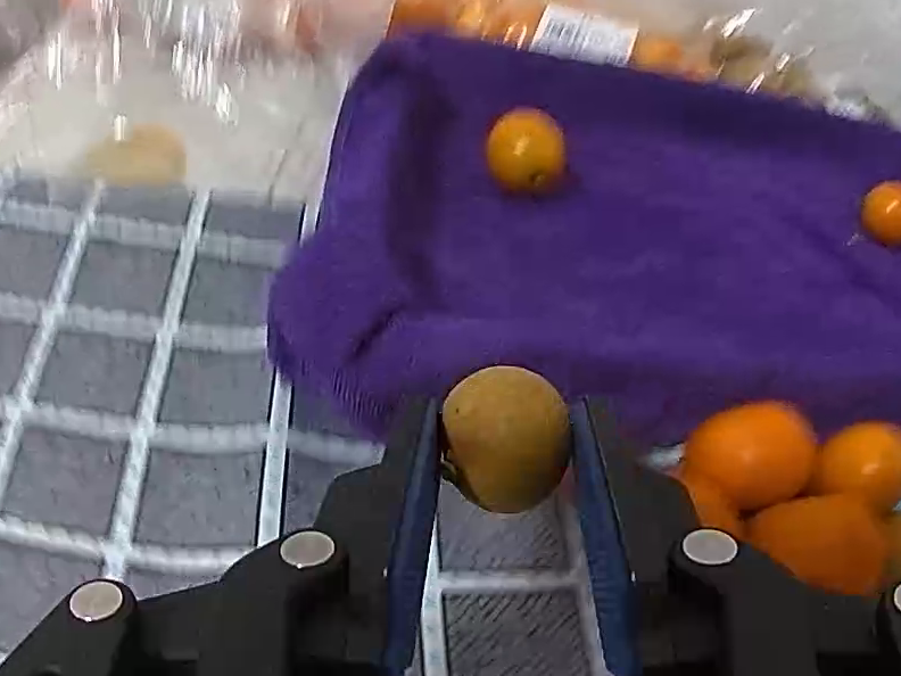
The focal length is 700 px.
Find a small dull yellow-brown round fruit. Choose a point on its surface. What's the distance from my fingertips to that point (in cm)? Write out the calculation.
Where the fingertips would meet: at (503, 420), depth ≈ 13.1 cm
Small dull yellow-brown round fruit: at (505, 425), depth ≈ 11.2 cm
Ahead = object depth − fingertip depth = 11.2 − 13.1 = -1.9 cm
Right of the fingertips ≈ 0.0 cm
Down from the fingertips ≈ -0.4 cm
Total distance = √(ahead² + right² + down²) = √((-1.9)² + 0.0² + (-0.4)²) = 1.9 cm
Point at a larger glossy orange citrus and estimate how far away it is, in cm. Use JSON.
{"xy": [752, 451], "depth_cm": 17.9}
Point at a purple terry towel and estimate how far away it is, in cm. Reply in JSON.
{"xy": [695, 271], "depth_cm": 27.7}
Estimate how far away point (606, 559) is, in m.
0.079
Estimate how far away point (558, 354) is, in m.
0.187
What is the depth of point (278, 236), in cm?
24.6
